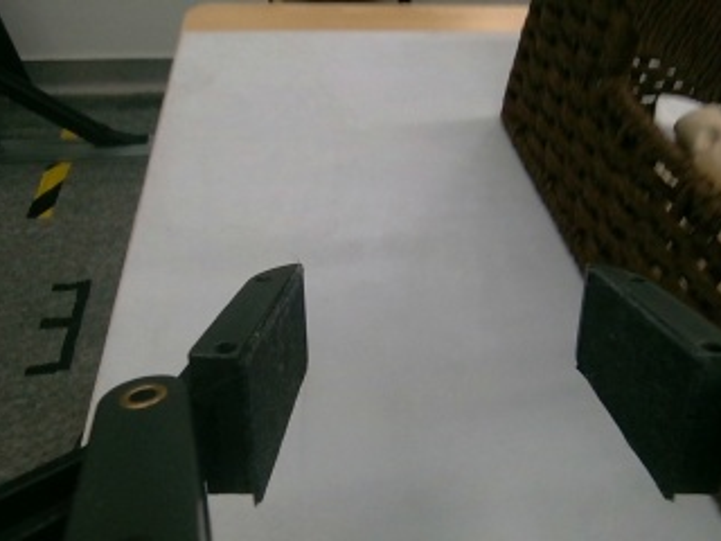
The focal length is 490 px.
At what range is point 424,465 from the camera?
0.536ft

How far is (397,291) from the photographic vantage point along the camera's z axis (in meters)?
0.210

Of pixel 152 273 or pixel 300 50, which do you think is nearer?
pixel 152 273

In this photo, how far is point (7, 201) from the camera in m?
1.131

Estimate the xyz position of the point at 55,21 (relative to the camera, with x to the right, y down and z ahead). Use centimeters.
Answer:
(-78.1, -63.9, 130.1)

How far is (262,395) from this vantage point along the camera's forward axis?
76 millimetres

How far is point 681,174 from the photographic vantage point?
15.6 centimetres

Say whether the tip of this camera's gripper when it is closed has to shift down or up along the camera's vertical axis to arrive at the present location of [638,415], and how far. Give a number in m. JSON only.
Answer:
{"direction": "down", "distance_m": 0.017}

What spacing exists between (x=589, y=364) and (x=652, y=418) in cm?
2.2

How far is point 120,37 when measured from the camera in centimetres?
134.5

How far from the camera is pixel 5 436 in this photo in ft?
2.618

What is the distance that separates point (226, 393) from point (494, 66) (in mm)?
333

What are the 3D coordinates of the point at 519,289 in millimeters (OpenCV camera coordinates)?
(70, 8, 211)

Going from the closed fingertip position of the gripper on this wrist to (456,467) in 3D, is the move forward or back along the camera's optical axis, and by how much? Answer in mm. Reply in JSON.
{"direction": "forward", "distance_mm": 50}

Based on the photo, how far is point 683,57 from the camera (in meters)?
0.150

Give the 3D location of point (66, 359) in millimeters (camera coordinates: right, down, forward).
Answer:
(-510, 155, 882)

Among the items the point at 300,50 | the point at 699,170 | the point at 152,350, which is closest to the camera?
the point at 699,170

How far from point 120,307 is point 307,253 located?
0.079m

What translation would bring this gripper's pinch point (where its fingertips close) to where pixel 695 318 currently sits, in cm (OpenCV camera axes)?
(3.6, 0.0, -3.8)

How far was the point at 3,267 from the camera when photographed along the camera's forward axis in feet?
3.327

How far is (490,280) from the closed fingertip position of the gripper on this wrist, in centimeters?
11.0

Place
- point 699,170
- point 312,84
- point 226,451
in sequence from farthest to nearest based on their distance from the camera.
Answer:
point 312,84 > point 699,170 > point 226,451

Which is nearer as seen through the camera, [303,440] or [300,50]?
[303,440]

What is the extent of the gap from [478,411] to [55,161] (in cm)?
134.3

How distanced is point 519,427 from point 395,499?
51 mm

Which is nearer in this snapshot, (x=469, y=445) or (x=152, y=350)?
(x=469, y=445)
